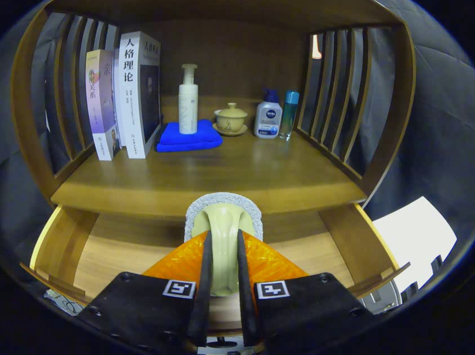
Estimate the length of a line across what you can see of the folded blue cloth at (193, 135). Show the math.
Actual size: about 12.3 cm
Opposite edges: (160, 138), (218, 133)
Size in pixels = sqrt((218 - 160)^2 + (138 - 133)^2) = 58 px
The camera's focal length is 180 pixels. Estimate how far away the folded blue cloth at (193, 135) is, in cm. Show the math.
Distance from the camera = focal length * actual size / size in pixels = 180 * 12.3 / 58 = 38.2 cm
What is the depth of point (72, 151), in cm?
25.0
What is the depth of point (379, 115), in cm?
23.1
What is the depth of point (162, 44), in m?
0.36
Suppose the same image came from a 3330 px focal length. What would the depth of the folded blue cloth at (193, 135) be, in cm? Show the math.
Distance from the camera = focal length * actual size / size in pixels = 3330 * 12.3 / 58 = 706.2 cm
